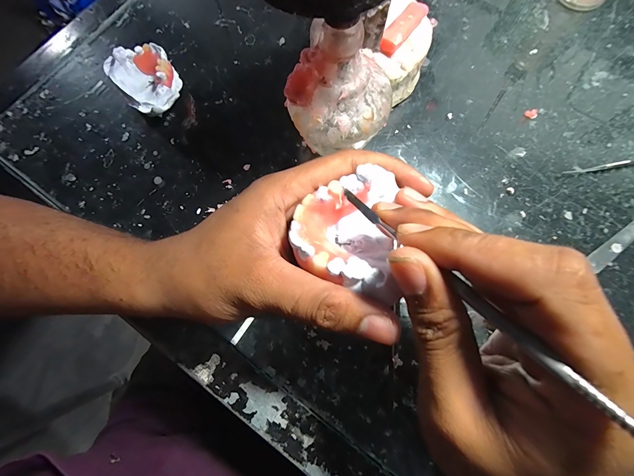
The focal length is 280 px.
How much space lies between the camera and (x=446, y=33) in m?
0.271

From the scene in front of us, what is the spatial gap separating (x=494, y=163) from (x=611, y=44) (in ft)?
0.586

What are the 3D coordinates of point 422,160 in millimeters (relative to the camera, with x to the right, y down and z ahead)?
(89, -66, 236)

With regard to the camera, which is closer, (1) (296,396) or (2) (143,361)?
(1) (296,396)

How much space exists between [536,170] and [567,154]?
1.21 inches

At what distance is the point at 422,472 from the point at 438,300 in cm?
15.8

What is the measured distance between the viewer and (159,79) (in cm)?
23.1

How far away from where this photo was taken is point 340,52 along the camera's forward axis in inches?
6.18

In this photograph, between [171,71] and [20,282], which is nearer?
[20,282]

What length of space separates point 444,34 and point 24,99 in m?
0.406

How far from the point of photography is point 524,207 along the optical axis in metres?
0.224

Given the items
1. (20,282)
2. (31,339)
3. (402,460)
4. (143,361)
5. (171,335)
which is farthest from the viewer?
(31,339)

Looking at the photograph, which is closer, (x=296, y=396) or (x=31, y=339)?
(x=296, y=396)

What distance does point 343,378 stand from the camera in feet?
0.638

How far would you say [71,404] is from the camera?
794 mm

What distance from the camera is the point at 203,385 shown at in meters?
0.197

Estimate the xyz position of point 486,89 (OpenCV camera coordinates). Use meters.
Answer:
(0.155, -0.136, 0.254)

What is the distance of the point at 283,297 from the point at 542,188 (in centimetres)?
23.6

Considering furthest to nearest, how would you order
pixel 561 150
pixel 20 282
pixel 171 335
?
pixel 561 150 → pixel 171 335 → pixel 20 282

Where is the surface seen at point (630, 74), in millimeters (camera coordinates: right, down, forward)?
(286, -149, 253)

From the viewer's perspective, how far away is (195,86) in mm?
259

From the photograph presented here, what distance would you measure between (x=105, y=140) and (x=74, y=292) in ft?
0.526

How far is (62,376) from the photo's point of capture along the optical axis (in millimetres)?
936
